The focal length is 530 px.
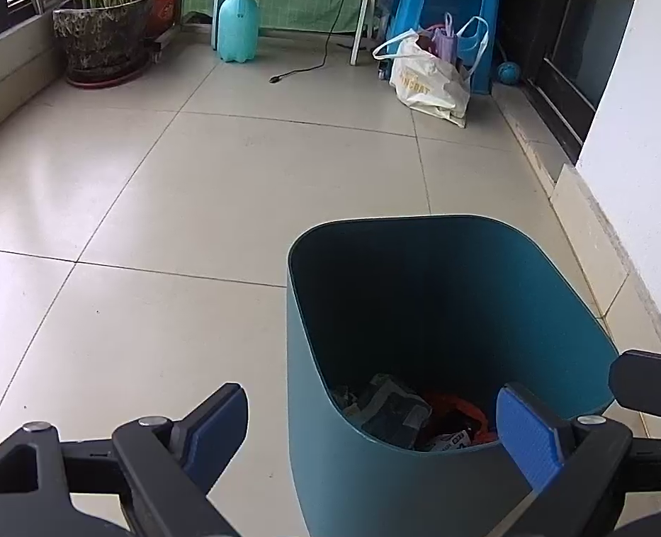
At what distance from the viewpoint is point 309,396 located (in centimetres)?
33.2

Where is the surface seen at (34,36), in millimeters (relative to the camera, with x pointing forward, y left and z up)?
(1142, 791, 598)

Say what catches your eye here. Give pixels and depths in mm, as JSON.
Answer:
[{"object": "teal bin", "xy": [336, 474], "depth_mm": 325}, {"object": "floor", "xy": [109, 233], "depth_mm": 819}]

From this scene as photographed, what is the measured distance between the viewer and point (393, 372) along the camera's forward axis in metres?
0.544

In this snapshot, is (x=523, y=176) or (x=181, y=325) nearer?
(x=181, y=325)

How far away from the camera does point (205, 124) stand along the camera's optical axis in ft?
3.768

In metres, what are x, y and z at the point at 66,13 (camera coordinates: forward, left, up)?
(1.123, 0.686, 0.642)

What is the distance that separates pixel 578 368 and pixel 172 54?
4.924 feet

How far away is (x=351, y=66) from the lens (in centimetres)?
154.4

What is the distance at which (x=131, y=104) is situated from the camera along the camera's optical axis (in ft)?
3.923

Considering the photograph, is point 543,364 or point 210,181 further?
point 210,181

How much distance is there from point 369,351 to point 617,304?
47.7 centimetres

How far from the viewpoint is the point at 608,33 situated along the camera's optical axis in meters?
1.230

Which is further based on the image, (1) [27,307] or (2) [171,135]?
(2) [171,135]

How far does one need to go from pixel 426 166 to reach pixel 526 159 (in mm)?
289

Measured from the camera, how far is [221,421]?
11.9 centimetres

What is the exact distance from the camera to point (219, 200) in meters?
0.922

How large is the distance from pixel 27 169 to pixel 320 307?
2.637 ft
